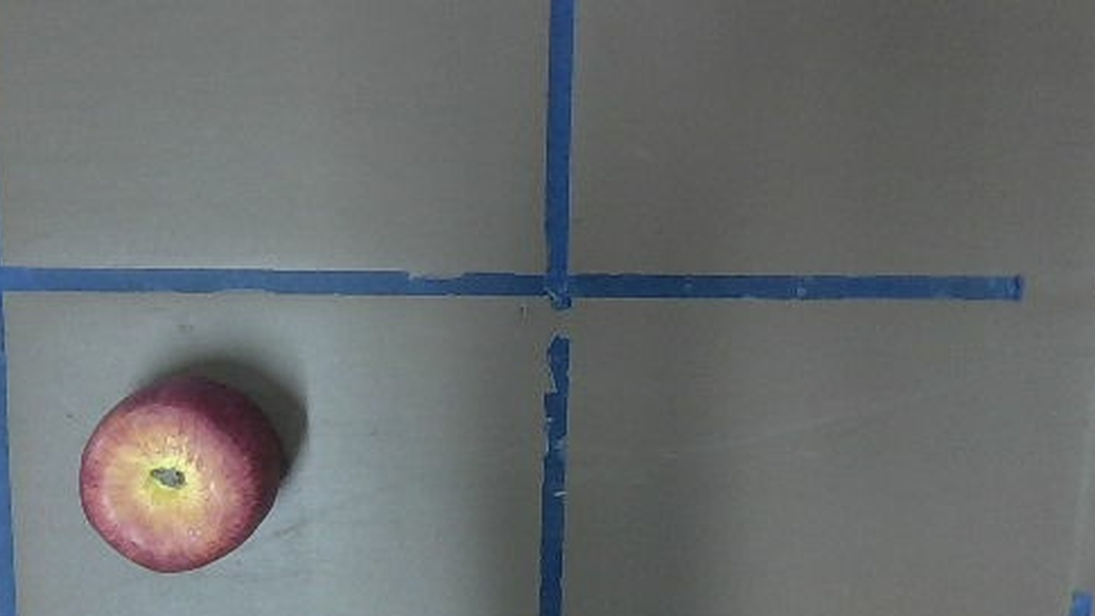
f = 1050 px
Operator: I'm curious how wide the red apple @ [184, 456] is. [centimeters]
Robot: 7.5
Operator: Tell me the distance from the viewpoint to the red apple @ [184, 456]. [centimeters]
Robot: 39.1
